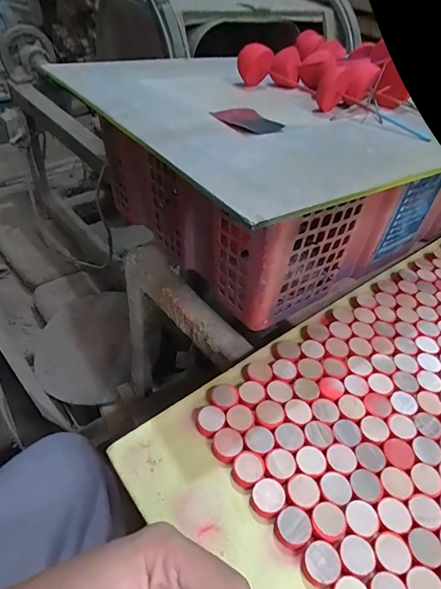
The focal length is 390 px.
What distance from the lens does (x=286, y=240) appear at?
12.38 inches

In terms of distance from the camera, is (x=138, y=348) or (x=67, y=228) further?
(x=67, y=228)

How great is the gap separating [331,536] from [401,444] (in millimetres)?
93

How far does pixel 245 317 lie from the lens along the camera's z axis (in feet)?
1.233

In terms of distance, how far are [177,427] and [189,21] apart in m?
0.575

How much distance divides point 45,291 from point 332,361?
1.013m

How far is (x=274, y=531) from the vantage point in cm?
25.5

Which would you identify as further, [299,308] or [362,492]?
[299,308]

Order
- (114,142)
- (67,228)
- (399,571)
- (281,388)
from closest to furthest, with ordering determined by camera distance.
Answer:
1. (399,571)
2. (281,388)
3. (114,142)
4. (67,228)

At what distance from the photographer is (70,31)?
2283 millimetres

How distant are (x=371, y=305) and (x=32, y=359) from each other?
2.946ft

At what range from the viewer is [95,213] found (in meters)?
1.407

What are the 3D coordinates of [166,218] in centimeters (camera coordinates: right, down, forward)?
(-6.1, -8.5, 44.0)

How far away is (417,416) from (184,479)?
0.192 m

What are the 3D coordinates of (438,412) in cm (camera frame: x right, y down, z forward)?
(17.8, 9.7, 32.0)

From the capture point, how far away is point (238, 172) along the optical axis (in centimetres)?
25.4

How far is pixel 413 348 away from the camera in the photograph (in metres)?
0.372

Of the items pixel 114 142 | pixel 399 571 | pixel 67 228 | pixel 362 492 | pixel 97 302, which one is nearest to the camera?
pixel 399 571

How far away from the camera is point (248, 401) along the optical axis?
31.8 centimetres

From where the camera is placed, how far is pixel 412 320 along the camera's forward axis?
1.308 ft

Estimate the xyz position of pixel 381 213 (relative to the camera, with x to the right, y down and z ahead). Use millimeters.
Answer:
(166, -83, 403)

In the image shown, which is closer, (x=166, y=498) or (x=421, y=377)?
(x=166, y=498)

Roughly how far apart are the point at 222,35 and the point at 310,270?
0.474 m
